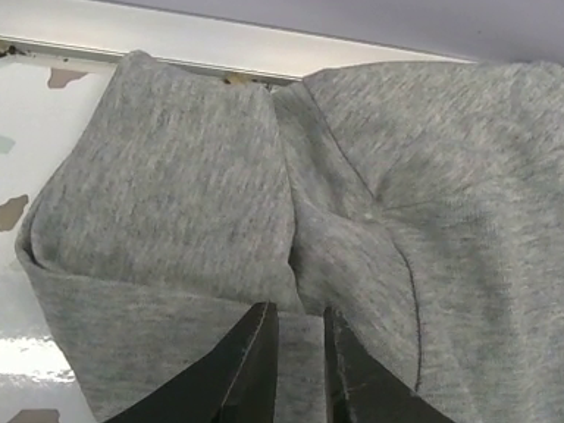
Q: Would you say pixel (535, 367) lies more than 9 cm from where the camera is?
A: Yes.
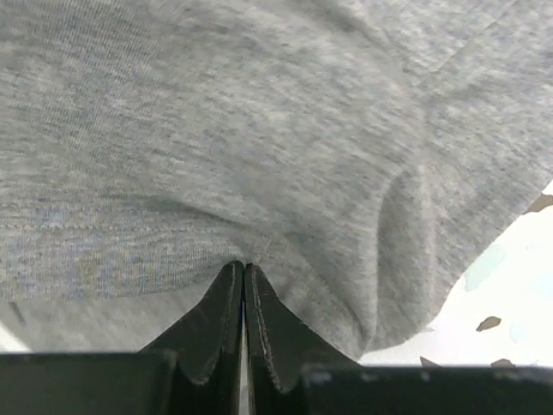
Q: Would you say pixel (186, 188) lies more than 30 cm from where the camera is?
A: No.
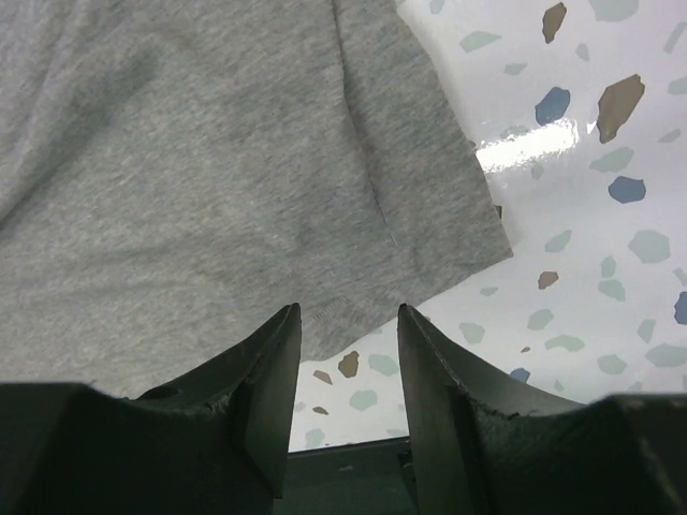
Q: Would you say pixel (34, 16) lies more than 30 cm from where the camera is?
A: No.
